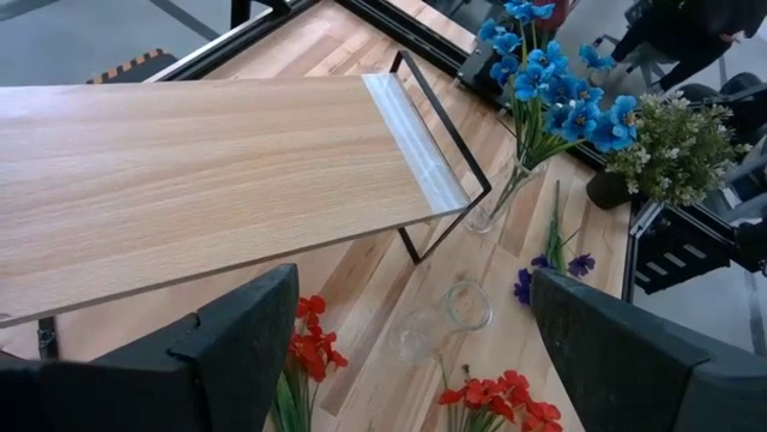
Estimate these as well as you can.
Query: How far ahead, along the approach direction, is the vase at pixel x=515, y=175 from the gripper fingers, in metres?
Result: 0.387
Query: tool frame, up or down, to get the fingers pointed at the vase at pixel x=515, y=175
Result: down
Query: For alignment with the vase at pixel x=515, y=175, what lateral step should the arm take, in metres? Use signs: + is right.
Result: 0.154
